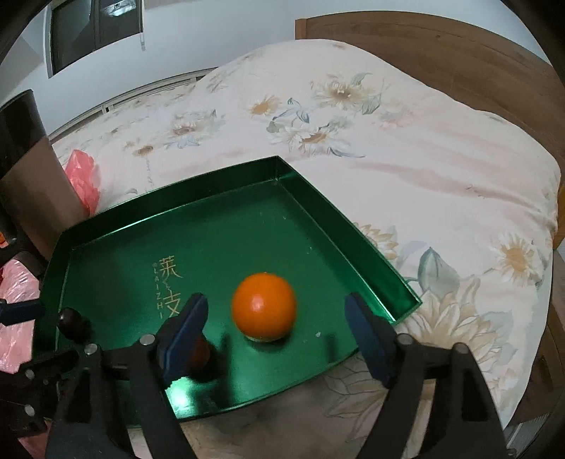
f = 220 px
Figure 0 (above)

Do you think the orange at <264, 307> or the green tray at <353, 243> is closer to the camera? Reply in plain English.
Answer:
The orange is nearer.
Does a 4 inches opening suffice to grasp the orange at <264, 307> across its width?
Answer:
Yes.
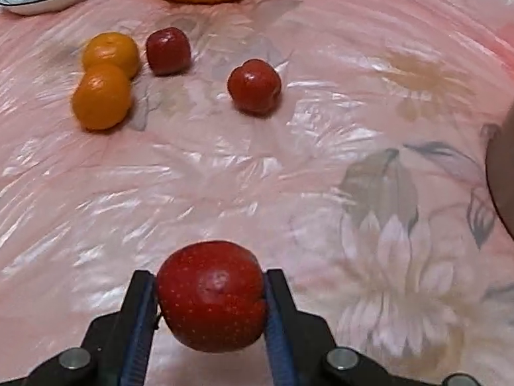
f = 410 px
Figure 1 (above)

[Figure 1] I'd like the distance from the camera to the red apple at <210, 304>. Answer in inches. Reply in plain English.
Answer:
Around 3.9 inches.
